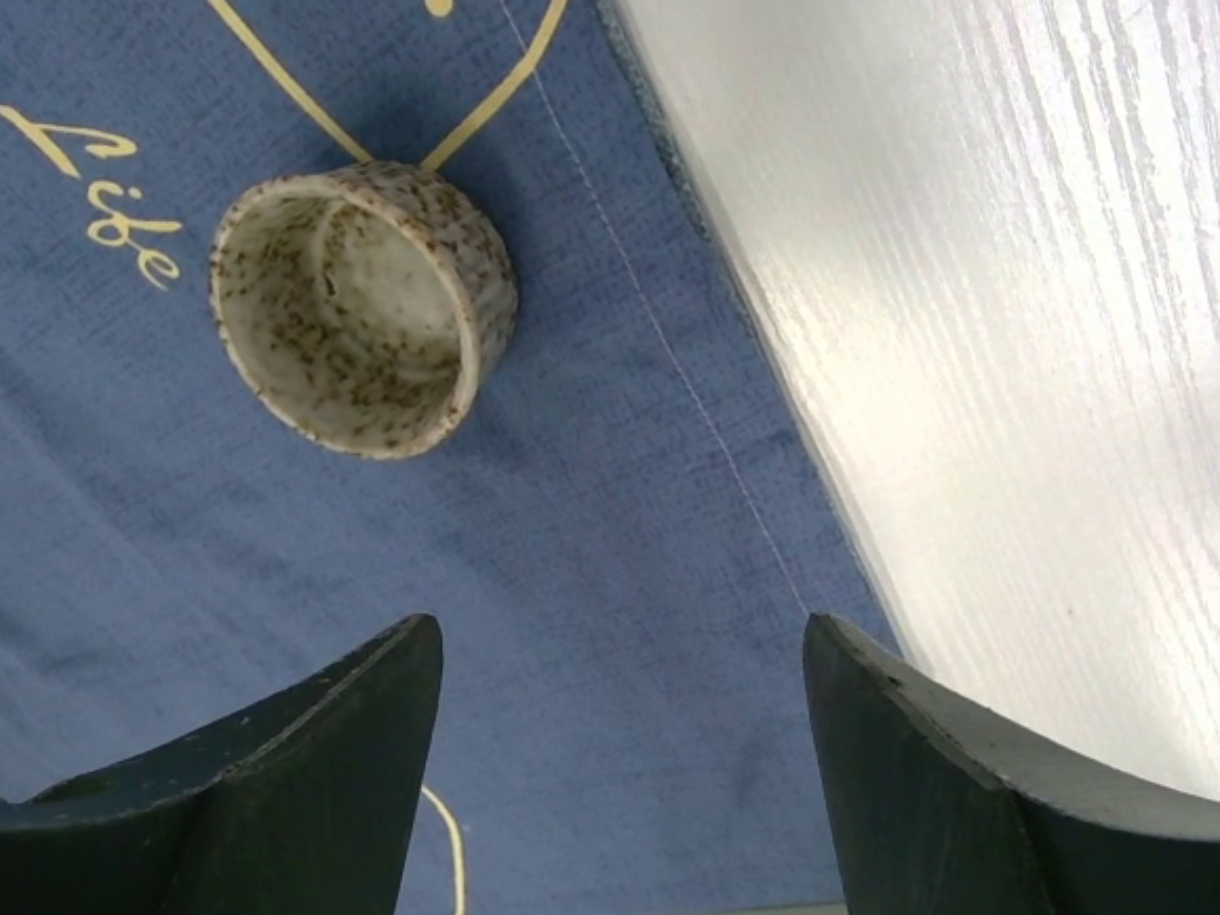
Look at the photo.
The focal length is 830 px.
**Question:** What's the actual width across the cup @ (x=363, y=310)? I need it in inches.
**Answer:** Approximately 3 in.

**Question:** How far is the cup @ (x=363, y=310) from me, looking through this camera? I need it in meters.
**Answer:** The camera is 0.24 m from the cup @ (x=363, y=310).

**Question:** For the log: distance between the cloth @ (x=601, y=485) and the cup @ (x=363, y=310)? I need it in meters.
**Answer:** I'd say 0.09 m.

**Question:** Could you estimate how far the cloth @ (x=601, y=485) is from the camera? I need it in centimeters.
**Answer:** Depth: 25 cm.

